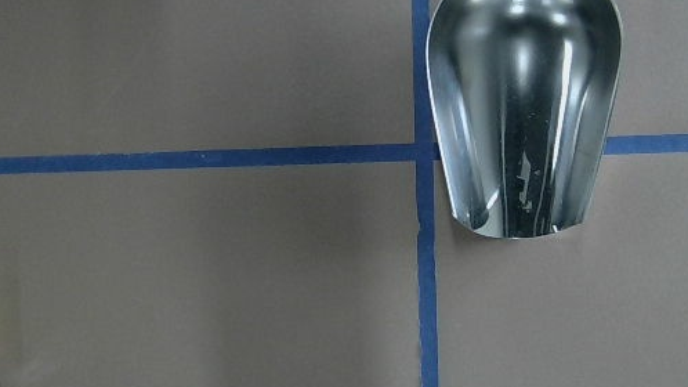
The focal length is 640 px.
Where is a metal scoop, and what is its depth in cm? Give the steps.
Location: (524, 36)
Opposite edges: (428, 35), (620, 35)
Size in pixels = 620 - 428 = 192 px
Actual size ≈ 9.4 cm
Depth = focal length × actual size / size in pixels = 640 × 9.4 / 192 = 31.3 cm
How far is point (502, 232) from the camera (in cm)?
34.0
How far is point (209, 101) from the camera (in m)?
0.368
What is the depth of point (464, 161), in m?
0.333
